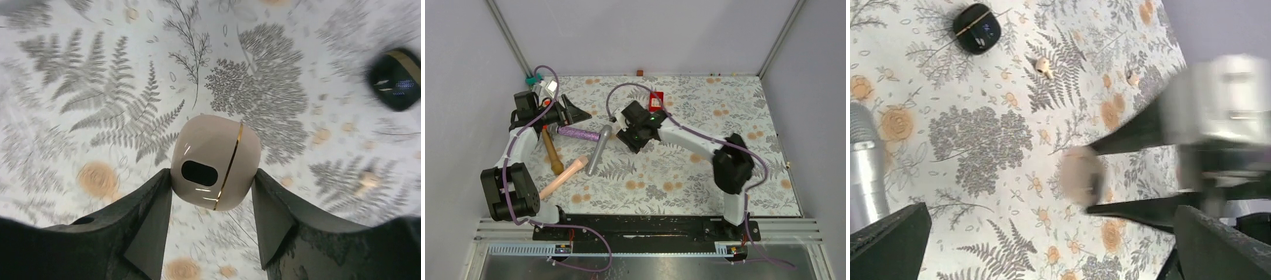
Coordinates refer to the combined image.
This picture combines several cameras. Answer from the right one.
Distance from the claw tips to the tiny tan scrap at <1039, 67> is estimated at 37.1 cm.
